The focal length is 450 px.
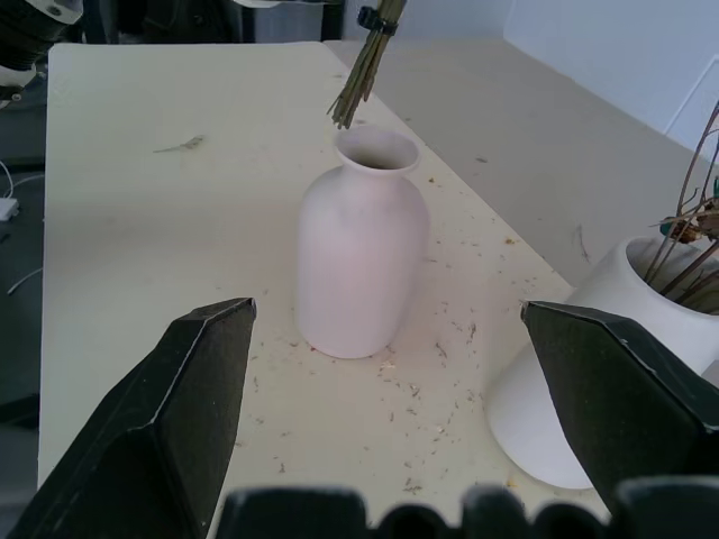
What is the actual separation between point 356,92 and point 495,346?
0.21 metres

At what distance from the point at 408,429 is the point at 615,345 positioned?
22.3 cm

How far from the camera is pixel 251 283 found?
343mm

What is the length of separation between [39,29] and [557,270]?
42.9 centimetres

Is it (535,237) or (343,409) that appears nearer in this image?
(343,409)

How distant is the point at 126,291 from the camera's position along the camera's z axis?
0.32 metres

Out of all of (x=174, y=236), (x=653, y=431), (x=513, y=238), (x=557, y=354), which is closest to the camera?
(x=653, y=431)

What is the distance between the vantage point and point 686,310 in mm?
179

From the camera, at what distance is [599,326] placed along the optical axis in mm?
77

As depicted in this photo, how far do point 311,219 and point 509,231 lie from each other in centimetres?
26.4

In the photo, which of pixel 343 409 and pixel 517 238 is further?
pixel 517 238

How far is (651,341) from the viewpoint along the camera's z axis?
7.2 cm

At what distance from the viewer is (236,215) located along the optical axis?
0.40 metres

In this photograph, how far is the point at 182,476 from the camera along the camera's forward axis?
6.3 cm

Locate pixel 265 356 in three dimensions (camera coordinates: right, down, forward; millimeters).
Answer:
(-60, 59, 299)

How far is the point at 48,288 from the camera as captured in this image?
12.29 inches

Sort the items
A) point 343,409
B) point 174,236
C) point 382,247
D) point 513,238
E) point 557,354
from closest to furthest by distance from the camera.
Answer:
point 557,354 < point 382,247 < point 343,409 < point 174,236 < point 513,238

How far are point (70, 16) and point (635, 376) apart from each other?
338mm

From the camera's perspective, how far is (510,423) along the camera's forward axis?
0.864ft

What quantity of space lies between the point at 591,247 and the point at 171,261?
39.3 centimetres

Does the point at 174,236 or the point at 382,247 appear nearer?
the point at 382,247

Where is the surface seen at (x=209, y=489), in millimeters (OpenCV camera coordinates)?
(-24, 36, 72)

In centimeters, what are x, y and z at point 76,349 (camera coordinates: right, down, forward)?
(-17.7, 5.2, 28.1)
